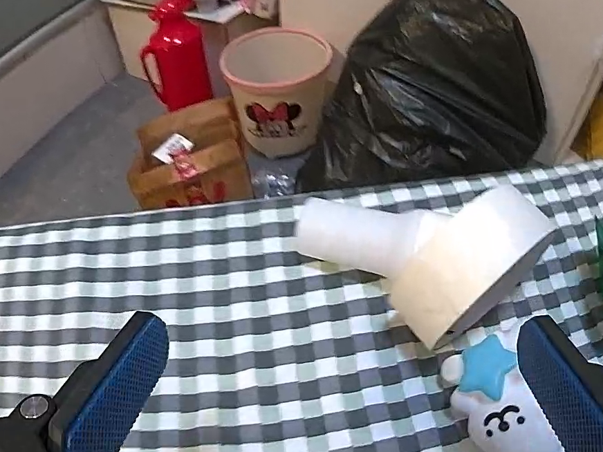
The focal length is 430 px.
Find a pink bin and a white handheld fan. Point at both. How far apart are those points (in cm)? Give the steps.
Pink bin: at (276, 88), depth: about 79.9 cm
White handheld fan: at (448, 269), depth: about 15.9 cm
Difference in the image plane: about 28.9 cm
Depth difference = 79.9 - 15.9 = 64.0 cm
Total distance = sqrt(difference in the image plane^2 + depth difference^2) = sqrt(28.9^2 + 64.0^2) = 70.2 cm
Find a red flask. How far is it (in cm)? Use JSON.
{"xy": [175, 54], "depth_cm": 81.3}
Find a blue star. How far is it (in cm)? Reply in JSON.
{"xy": [487, 368], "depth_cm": 16.0}
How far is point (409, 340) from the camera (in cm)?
20.6
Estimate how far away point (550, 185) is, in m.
0.265
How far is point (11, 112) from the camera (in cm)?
89.6
